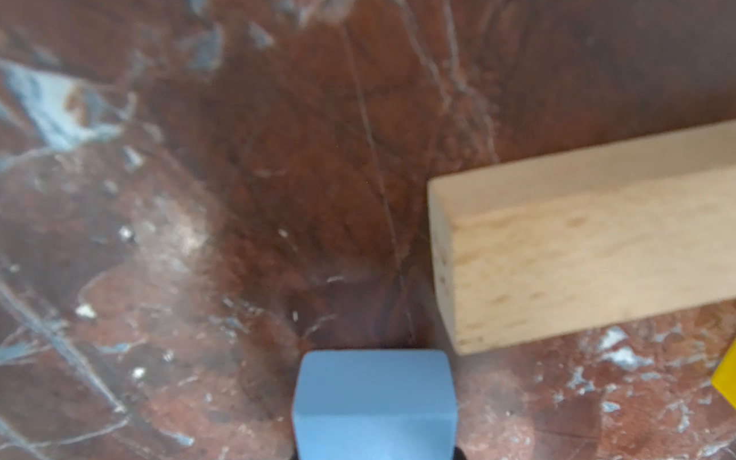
Of the point at (216,231) and the point at (610,427), the camera is farther from the point at (610,427).
The point at (419,273) appears at a camera distance of 7.1 cm.
The camera's distance to the point at (309,362) comes out to 7.4 cm.
Between the point at (652,437) and the point at (504,364), the greater distance from the camera belongs to the point at (652,437).
The actual distance between the point at (504,364) and the point at (419,273) is close to 3.3 cm.
As the crow flies, the point at (612,369) to the point at (216,231) is 9.4 cm.
